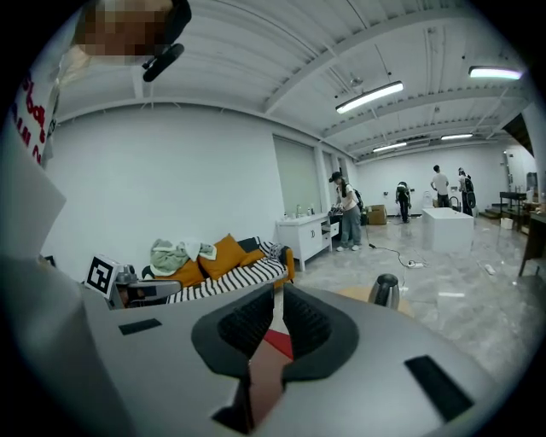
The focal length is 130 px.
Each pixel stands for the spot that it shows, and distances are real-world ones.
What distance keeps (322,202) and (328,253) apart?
1580 mm

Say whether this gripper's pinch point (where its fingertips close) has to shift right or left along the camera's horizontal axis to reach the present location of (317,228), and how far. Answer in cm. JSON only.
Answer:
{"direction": "right", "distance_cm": 75.1}

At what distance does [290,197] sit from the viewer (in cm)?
275.6

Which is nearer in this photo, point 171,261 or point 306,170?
point 171,261

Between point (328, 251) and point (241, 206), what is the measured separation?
1.973 metres

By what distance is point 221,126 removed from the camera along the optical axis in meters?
1.647

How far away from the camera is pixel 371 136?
10.288 feet

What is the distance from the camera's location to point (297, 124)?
242.9 cm

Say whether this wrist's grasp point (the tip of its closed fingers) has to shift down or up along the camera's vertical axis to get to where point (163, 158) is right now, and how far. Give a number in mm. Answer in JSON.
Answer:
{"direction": "up", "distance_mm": 828}

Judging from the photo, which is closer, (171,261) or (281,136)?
(171,261)

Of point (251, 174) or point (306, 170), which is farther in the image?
point (306, 170)

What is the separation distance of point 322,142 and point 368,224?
10.465ft

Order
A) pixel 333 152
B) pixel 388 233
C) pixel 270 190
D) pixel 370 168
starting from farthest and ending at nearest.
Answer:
pixel 370 168 → pixel 333 152 → pixel 388 233 → pixel 270 190

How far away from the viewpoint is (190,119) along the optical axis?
135.3cm

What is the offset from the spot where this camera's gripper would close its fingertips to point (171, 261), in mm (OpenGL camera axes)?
(-1069, -366, -968)

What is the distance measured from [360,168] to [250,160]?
5253 millimetres

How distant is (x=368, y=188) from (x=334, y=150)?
8.005ft

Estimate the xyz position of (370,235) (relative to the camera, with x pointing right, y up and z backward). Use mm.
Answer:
(2541, -385, -2995)

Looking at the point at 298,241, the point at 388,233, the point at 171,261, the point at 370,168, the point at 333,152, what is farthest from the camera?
the point at 370,168

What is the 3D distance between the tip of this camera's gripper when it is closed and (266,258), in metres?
1.695

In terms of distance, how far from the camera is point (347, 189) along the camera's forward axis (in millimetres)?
2113

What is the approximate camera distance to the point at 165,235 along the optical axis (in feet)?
4.092

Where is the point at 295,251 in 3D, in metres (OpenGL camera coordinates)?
(0.315, -0.491, -2.021)

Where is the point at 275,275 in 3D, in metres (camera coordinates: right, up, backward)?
(-0.009, -0.600, -1.355)

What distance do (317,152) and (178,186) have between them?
136.07 inches

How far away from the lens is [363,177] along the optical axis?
4.865m

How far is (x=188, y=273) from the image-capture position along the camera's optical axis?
118.1 centimetres
